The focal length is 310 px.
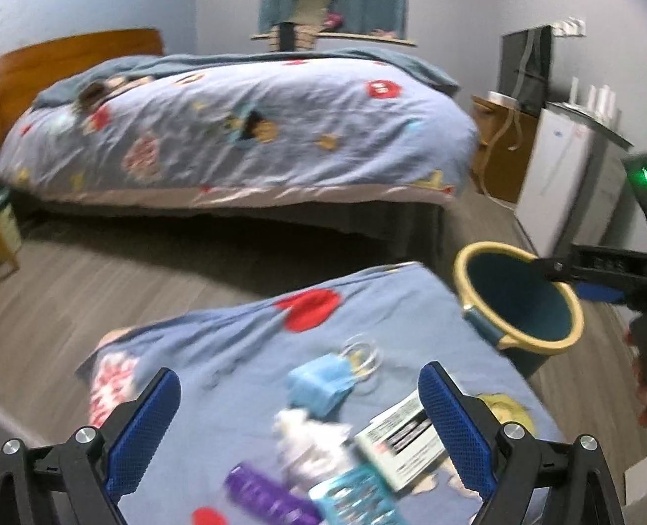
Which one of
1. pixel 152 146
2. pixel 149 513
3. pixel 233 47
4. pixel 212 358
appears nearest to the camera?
pixel 149 513

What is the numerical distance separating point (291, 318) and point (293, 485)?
21.1 centimetres

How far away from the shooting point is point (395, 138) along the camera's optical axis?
21.50 inches

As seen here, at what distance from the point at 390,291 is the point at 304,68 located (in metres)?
0.580

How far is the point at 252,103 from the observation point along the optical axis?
2.098 ft

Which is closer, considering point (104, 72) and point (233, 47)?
point (104, 72)

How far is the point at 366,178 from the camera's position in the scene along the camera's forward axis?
0.564 m

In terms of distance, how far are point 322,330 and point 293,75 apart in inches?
23.26

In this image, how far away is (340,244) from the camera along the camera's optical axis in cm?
96.1

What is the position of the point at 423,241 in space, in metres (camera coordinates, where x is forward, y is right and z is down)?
(0.703, 0.238, -0.052)

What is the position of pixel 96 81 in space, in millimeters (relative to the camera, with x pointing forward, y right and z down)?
(697, -758, -653)

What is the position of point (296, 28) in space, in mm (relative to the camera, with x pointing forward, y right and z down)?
(2430, -213, -2392)

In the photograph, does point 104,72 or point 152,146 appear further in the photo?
point 104,72

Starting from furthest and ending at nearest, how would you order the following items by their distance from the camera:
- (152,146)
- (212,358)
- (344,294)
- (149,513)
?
(152,146) > (344,294) > (212,358) > (149,513)

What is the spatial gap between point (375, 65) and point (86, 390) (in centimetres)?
103.4

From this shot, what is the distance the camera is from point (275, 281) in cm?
81.0

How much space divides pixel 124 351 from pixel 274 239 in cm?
66.9

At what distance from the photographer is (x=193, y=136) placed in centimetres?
68.2

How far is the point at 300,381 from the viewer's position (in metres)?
0.291

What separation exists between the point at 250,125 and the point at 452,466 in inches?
28.85

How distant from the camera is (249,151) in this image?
0.665 meters

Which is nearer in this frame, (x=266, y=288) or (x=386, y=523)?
(x=386, y=523)

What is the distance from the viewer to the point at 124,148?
72.4 centimetres
